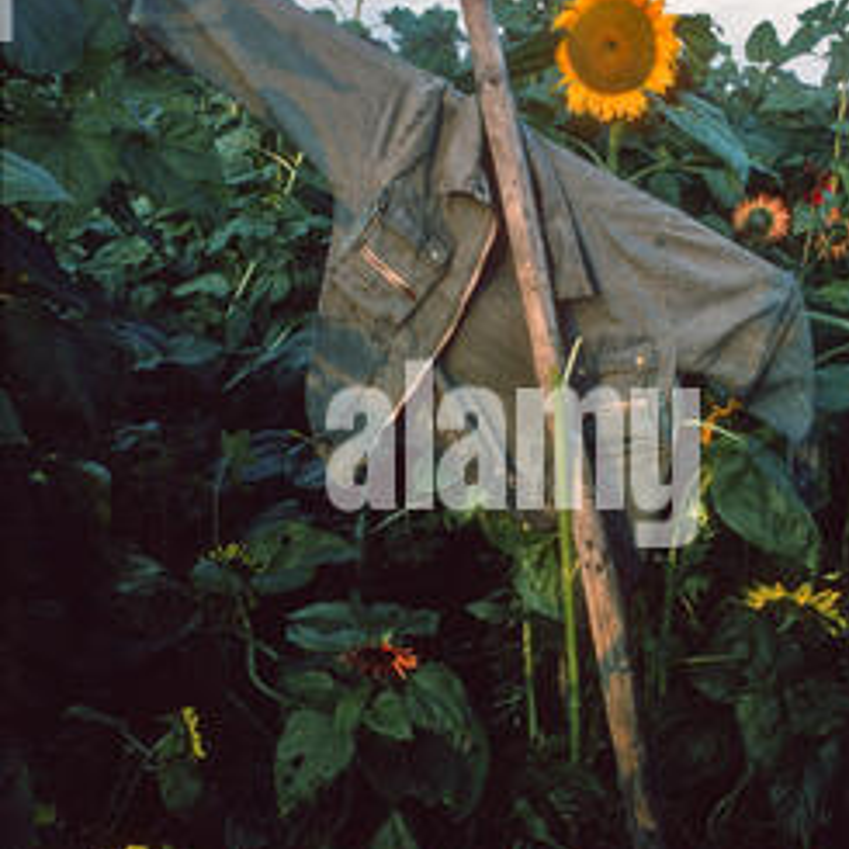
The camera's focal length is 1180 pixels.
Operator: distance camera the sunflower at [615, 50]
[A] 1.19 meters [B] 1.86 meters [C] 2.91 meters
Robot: B
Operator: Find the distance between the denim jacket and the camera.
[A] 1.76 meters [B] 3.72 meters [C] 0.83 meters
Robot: A
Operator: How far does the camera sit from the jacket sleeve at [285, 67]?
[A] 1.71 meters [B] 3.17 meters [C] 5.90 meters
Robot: A
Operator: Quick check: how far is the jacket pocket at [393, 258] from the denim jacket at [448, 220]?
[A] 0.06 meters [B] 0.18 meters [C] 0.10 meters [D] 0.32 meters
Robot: C
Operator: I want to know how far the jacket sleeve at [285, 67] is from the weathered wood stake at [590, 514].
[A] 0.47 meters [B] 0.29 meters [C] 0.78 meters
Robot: C
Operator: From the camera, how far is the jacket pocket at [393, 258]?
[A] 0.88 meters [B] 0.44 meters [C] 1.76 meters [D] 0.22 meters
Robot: C
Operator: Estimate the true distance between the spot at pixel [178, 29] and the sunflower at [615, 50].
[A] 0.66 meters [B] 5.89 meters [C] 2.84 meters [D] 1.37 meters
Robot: A
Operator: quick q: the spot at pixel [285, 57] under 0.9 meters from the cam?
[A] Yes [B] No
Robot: B
